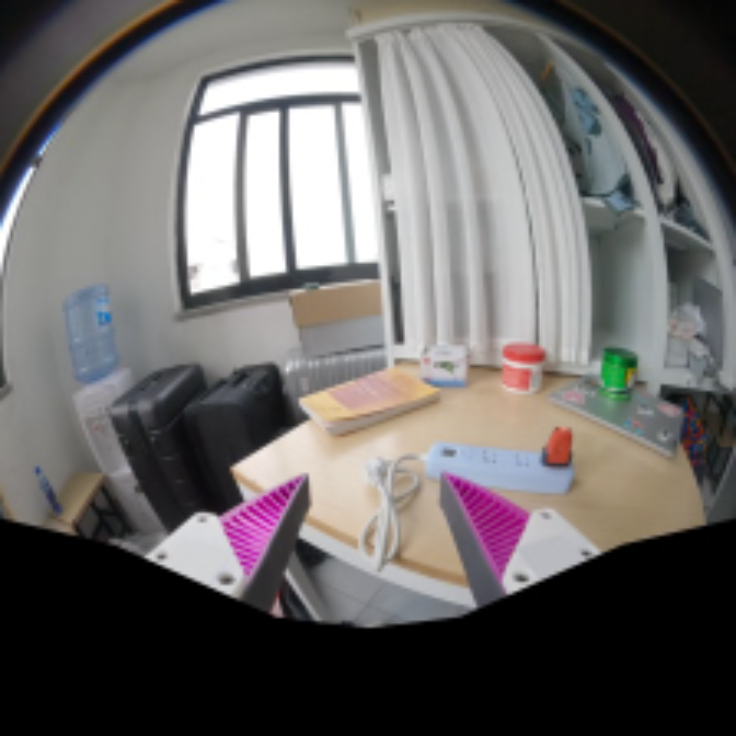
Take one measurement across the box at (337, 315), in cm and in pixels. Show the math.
Physical size ≈ 22.8 cm
Edges: (334, 288), (342, 350)
Apparent size = √((342 − 334)² + (350 − 288)²) = 63 px
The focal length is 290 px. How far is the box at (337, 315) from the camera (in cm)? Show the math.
Depth = focal length × physical size ÷ apparent size = 290 × 22.8 ÷ 63 = 105.0 cm
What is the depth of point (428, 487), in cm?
32.2
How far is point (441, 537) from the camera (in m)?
0.24
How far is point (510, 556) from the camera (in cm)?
6.9
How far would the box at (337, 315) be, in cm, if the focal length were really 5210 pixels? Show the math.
Depth = focal length × physical size ÷ apparent size = 5210 × 22.8 ÷ 63 = 1885.5 cm
